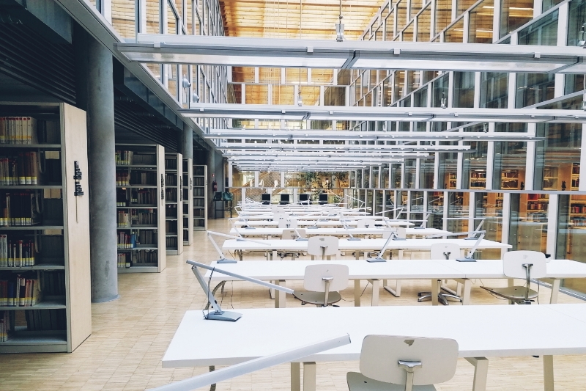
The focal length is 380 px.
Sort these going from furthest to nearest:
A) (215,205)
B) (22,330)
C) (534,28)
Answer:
1. (215,205)
2. (534,28)
3. (22,330)

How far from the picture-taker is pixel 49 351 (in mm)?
3506

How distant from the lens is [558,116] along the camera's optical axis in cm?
507

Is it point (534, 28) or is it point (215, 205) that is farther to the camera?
point (215, 205)

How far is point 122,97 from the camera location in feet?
22.0

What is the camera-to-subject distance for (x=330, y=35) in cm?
1673

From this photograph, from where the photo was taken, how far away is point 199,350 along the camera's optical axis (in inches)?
77.2

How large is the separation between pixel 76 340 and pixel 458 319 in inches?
133

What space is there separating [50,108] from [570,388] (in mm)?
5013

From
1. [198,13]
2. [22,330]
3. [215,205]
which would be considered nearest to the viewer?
[22,330]

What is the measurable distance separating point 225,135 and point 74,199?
3.75 m

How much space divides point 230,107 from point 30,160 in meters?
2.35

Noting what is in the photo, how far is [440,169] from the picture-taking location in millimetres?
10531

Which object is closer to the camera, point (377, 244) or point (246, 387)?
point (246, 387)

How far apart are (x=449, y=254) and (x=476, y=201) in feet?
13.6

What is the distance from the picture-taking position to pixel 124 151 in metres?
6.36

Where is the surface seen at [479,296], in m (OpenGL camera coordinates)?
(2.75, -1.49, -5.61)

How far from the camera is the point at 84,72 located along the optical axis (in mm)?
4680

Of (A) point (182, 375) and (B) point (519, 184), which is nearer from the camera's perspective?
(A) point (182, 375)

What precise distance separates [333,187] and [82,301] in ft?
57.5

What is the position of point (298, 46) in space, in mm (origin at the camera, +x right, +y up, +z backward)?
(41, 1110, -2842)

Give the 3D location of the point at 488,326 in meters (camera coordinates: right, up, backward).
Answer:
(1.20, -0.80, -2.34)

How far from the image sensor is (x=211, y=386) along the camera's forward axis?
8.63 feet
